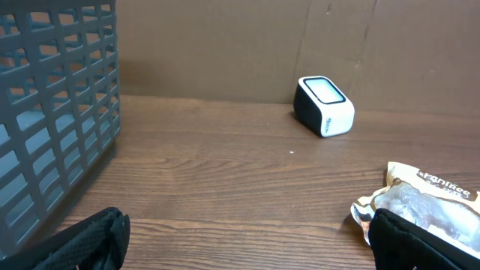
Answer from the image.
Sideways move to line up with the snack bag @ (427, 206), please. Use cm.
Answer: 23.5 centimeters to the right
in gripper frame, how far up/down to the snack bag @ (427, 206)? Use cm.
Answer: 14.1 centimeters down
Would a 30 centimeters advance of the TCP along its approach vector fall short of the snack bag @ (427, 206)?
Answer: Nope
